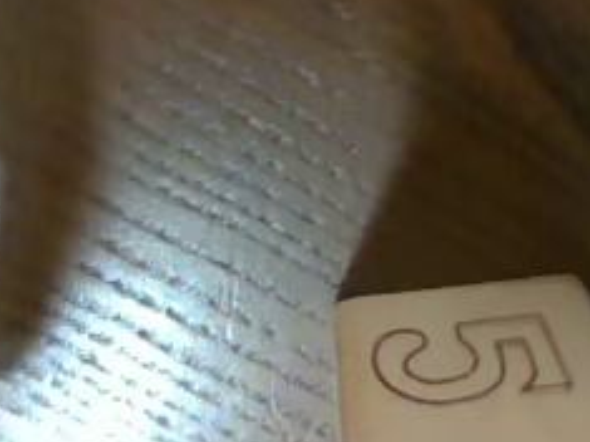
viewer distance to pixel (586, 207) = 9.4 centimeters
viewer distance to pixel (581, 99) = 8.8 centimeters
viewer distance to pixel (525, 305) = 9.3 centimeters
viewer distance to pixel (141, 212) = 9.4 centimeters
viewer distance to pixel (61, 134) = 8.9 centimeters
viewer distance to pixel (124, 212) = 9.4 centimeters
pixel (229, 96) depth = 8.7 centimeters
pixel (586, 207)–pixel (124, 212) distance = 5.3 centimeters
